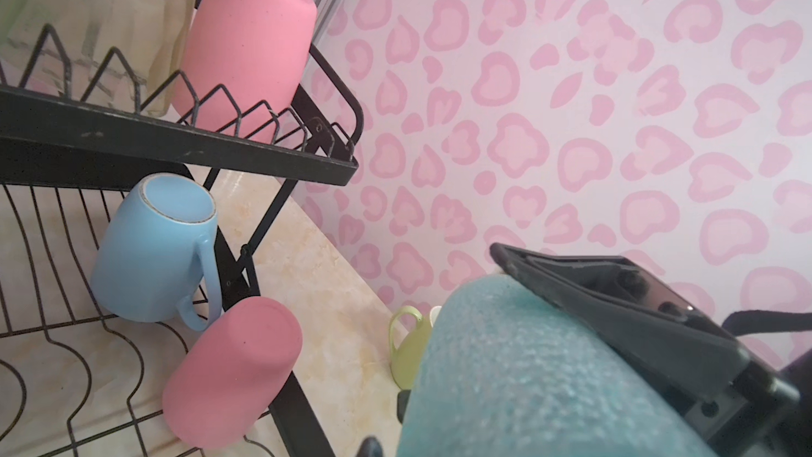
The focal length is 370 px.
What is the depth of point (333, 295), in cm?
55.1
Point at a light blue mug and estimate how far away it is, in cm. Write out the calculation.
Position in the image: (154, 264)
Edges: (151, 321), (174, 174)
Size in the image = √((174 − 151)² + (321 − 174)²) = 149 px
Physical size ≈ 12.1 cm
Depth = focal length × physical size / size in the image = 370 × 12.1 / 149 = 30.0 cm
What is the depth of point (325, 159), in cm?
24.1
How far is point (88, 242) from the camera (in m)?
0.348
